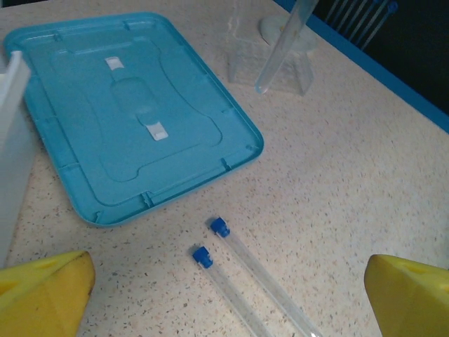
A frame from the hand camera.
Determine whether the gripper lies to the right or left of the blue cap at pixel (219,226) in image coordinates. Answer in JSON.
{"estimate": "right"}
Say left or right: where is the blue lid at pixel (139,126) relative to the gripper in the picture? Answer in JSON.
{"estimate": "left"}
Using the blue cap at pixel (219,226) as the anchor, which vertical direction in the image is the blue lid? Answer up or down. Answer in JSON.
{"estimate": "up"}
